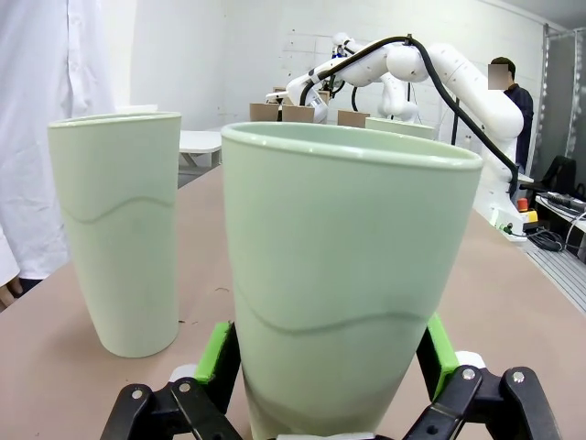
> Give the depth of point (x=161, y=118) relative to the camera. No need to be exact.
17 centimetres.
> How far away does point (x=332, y=235) sit from the point where this was shot? No need to be exact.
6 centimetres.
> In three-dimensional space, how far apart are point (x=569, y=105) and point (x=358, y=322)? No need to be exact.
442 centimetres.
> Check: point (x=569, y=105) nearer than 120 centimetres to camera? Write 1 for yes and 0 for no.
0
> Farther one, point (x=192, y=299) or point (x=169, y=198)?
Point (x=192, y=299).
> I'd like to know the distance between point (x=192, y=299) and point (x=161, y=118). No need to be exact.
17 centimetres.
> Estimate the camera's range to point (x=255, y=14). No need to be exact.
305 centimetres.
> What depth does the camera see point (x=358, y=322) at? No need to be exact.
7 centimetres.
